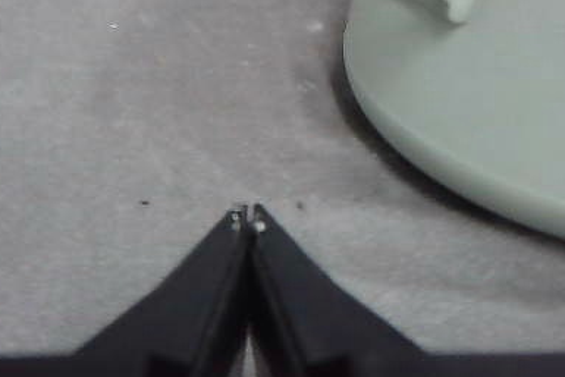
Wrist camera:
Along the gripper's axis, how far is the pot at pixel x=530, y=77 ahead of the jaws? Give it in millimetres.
Approximately 130 millimetres.

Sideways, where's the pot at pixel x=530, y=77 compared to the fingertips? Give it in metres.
It comes to 0.11 metres right.

